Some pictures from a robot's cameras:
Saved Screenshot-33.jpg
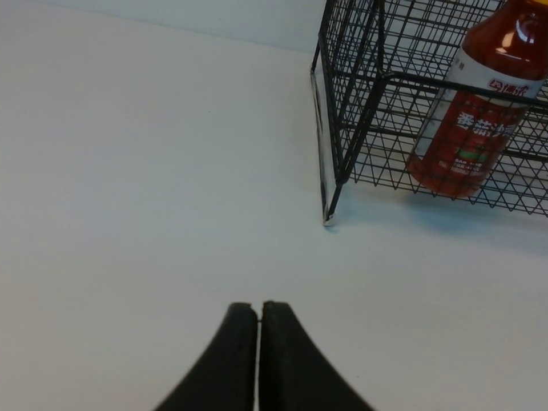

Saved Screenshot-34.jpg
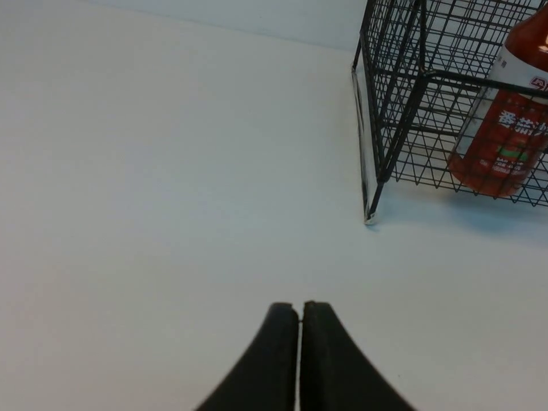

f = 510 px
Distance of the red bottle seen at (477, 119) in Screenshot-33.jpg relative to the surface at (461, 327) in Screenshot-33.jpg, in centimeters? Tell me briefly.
I get 12.3 centimeters.
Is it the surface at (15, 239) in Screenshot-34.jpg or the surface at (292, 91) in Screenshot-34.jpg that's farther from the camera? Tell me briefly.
The surface at (292, 91) in Screenshot-34.jpg, by depth.
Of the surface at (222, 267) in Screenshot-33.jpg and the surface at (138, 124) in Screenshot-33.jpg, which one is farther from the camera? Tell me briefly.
The surface at (138, 124) in Screenshot-33.jpg sits farther back.
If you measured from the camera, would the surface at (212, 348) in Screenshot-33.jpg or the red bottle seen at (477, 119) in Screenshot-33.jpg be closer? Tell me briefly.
It's the surface at (212, 348) in Screenshot-33.jpg.
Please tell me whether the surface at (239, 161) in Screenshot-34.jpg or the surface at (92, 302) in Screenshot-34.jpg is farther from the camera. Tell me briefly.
The surface at (239, 161) in Screenshot-34.jpg.
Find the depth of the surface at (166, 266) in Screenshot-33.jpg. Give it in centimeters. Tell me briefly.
Around 30.0 centimeters.
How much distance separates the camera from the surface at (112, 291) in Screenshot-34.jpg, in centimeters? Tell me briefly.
It's 28.0 centimeters away.
